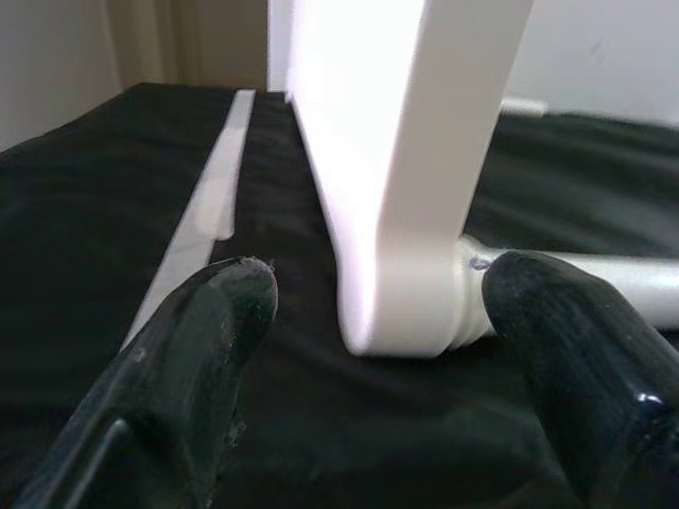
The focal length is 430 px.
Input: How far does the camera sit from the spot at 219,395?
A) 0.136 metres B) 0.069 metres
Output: B)
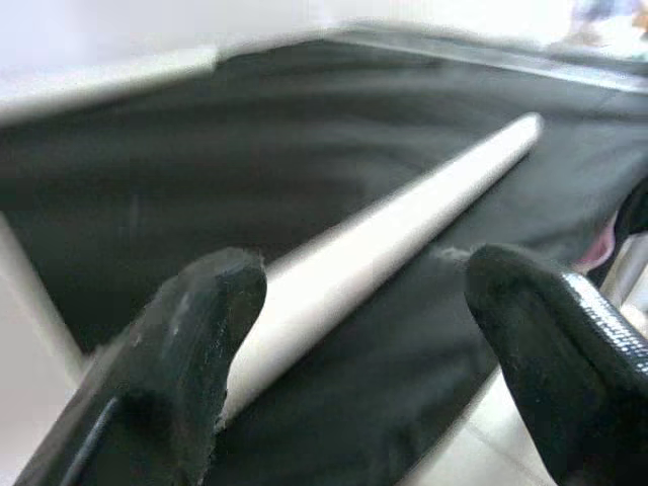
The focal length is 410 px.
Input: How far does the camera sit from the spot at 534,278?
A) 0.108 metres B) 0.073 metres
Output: B)
